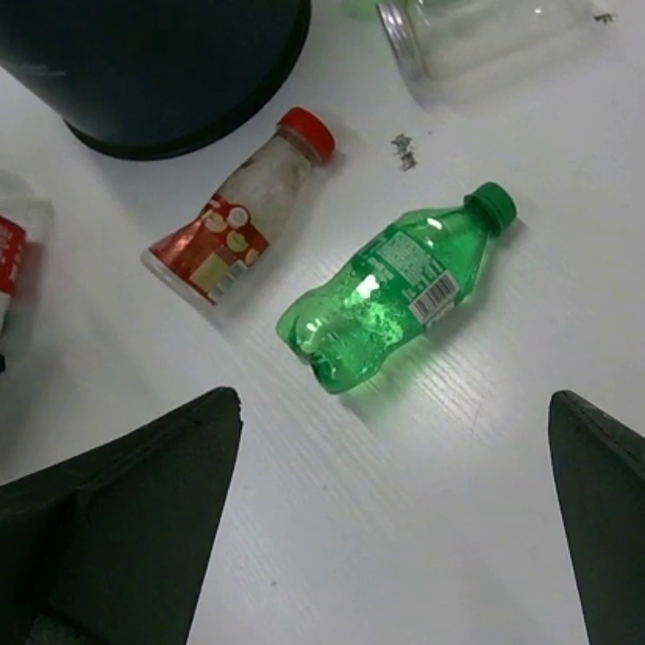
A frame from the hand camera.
**When passing the green bottle at pixel x=389, y=280 over to the red-capped bottle at pixel x=233, y=228, does the object travel leftward in the photo?**
Yes

**In this photo, which way should my eyes move to go from the red-capped bottle at pixel x=233, y=228 to the green bottle at pixel x=389, y=280, left or right?**
Right

